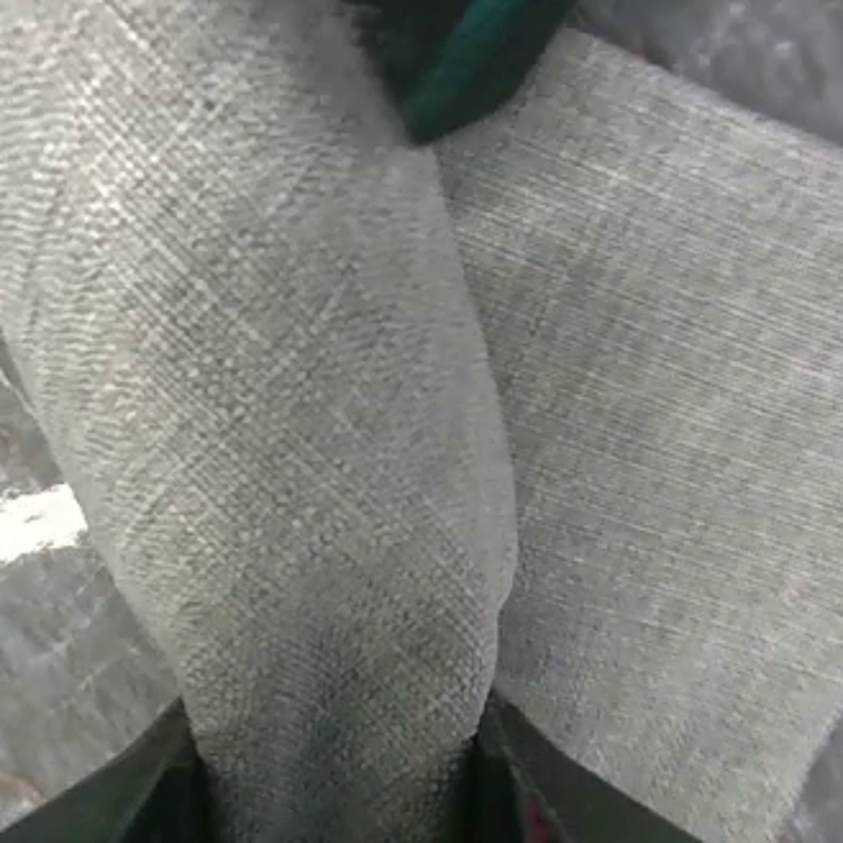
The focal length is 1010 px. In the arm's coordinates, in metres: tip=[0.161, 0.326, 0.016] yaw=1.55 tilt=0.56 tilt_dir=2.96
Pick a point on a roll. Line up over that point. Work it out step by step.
Roll: at (285, 454)
Going straight down, the gripper lands at: (343, 698)
Offset right in the picture ≈ -0.008 m
Offset up in the picture ≈ 0.043 m
Picture right, in the arm's axes = (cos(yaw), sin(yaw)) = (cos(1.55), sin(1.55)) = (0.021, 1.000)
Picture up, in the arm's axes = (-sin(yaw), cos(yaw)) = (-1.000, 0.021)
Move = offset right · picture right + offset up · picture up = -0.008 · (0.021, 1.000) + 0.043 · (-1.000, 0.021) = (-0.043, -0.007) m
New position = tip + move = (0.161, 0.326) + (-0.043, -0.007) = (0.118, 0.319) m
Length of the move = √((-0.043)² + (-0.007)²) = 0.044 m
Lined up already (within 0.02 m)? 0.044 ≥ 0.02, so no
